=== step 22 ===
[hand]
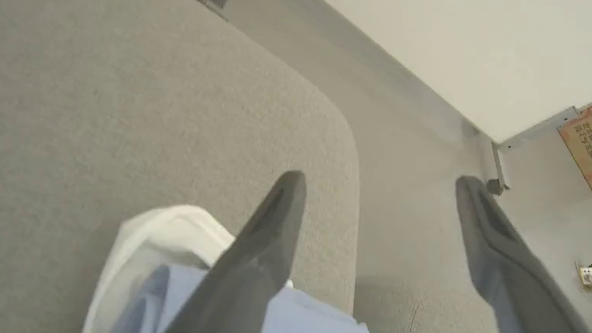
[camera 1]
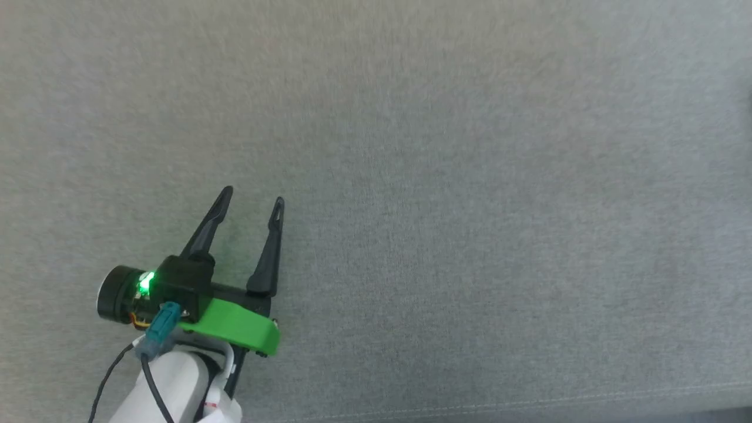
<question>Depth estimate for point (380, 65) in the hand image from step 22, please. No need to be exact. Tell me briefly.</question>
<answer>It's 1.09 m away.</answer>
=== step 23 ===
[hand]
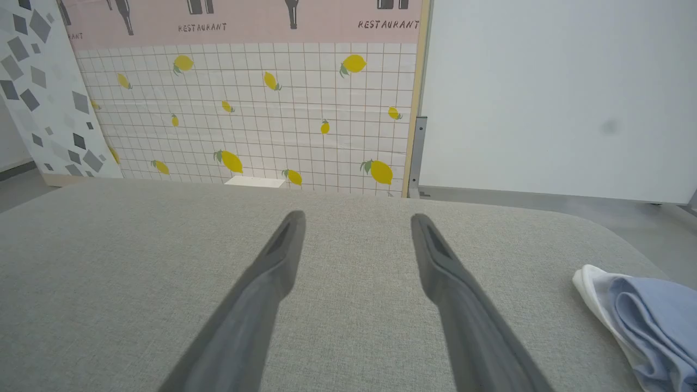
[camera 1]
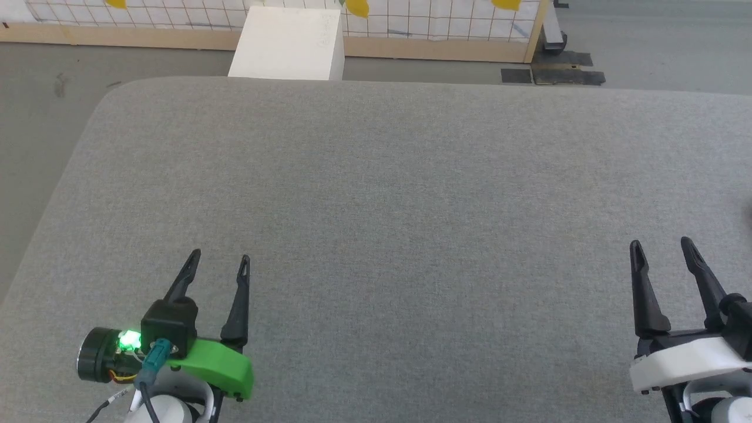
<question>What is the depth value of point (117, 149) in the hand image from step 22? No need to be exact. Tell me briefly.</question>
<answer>The camera is 0.26 m from point (117, 149) in the hand image from step 22.</answer>
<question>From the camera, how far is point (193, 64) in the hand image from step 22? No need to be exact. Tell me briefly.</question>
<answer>About 0.33 m from the camera.</answer>
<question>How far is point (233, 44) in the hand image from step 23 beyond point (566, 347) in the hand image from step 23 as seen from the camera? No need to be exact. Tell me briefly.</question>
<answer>0.61 m.</answer>
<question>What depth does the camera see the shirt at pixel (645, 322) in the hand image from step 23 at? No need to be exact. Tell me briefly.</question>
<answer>The depth is 0.22 m.</answer>
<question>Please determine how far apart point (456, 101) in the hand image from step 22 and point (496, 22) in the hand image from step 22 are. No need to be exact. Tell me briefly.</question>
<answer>The distance is about 0.28 m.</answer>
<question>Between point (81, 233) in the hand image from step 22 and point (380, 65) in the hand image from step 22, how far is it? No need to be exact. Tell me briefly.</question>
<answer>Best guess: 0.99 m.</answer>
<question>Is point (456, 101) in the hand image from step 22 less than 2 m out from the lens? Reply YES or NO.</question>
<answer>YES</answer>
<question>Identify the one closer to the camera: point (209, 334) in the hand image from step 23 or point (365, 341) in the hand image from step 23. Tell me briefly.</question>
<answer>That's point (209, 334) in the hand image from step 23.</answer>
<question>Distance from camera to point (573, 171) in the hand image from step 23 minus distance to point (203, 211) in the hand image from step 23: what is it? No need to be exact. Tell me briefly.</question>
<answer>I'd say 0.60 m.</answer>
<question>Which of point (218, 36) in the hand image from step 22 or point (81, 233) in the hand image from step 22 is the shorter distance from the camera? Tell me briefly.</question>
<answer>Point (81, 233) in the hand image from step 22, it seems.</answer>
